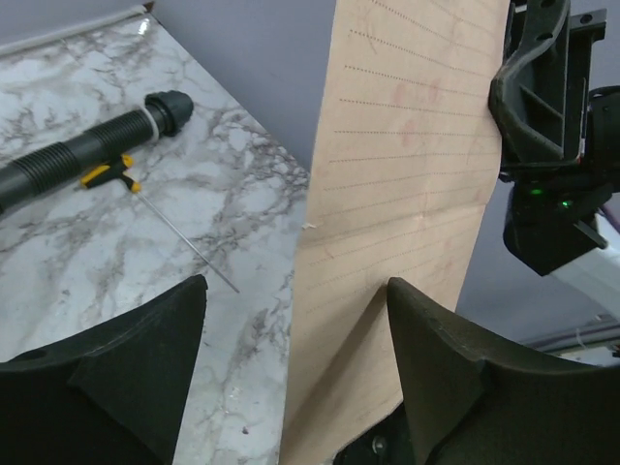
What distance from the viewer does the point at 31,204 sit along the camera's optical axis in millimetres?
455

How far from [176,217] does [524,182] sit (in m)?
0.452

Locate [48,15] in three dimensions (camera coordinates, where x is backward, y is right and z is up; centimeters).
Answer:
(-55.6, -39.1, 32.7)

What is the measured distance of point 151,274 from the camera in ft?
1.655

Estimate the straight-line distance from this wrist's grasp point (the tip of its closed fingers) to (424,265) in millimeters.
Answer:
62

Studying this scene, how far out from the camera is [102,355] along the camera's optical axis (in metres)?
0.075

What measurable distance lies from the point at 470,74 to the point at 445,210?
5.7cm

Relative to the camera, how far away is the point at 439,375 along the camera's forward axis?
0.297ft

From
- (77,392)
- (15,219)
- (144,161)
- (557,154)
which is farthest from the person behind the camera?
(144,161)

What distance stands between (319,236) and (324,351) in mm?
45

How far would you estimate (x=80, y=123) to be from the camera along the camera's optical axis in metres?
0.535

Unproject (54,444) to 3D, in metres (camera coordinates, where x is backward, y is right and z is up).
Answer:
(-0.064, -0.044, -0.035)

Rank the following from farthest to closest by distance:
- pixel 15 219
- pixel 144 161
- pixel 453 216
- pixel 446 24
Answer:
pixel 144 161, pixel 15 219, pixel 453 216, pixel 446 24

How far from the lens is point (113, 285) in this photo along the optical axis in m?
0.472

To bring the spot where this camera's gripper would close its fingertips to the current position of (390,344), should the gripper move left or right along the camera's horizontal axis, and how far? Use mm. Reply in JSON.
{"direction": "right", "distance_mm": 41}

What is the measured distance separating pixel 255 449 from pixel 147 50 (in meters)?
0.663

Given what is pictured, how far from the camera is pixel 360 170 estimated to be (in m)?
0.117

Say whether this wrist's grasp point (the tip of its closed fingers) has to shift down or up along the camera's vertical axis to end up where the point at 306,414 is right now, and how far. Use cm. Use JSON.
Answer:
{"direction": "down", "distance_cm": 4.5}

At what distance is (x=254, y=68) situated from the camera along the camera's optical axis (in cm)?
72.2

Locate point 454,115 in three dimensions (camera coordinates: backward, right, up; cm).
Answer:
(-15.2, 5.7, 4.9)

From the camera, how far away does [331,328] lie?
131mm

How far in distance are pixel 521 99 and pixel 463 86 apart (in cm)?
6.1

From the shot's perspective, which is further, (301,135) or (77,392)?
(301,135)

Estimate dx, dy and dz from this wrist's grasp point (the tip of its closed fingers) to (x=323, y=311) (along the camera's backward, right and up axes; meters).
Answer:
(0.026, 0.010, -0.005)

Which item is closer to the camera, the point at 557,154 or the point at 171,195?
the point at 557,154

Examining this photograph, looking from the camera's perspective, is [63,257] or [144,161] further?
[144,161]

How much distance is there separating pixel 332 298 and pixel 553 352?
81.9 centimetres
